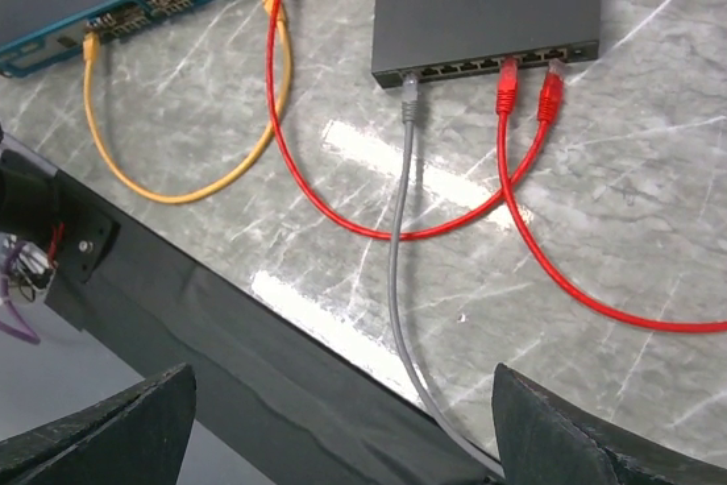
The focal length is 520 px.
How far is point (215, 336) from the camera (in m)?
0.456
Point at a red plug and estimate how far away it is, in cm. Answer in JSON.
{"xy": [509, 82], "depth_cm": 35.6}
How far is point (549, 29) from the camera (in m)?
0.342
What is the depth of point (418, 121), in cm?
40.1
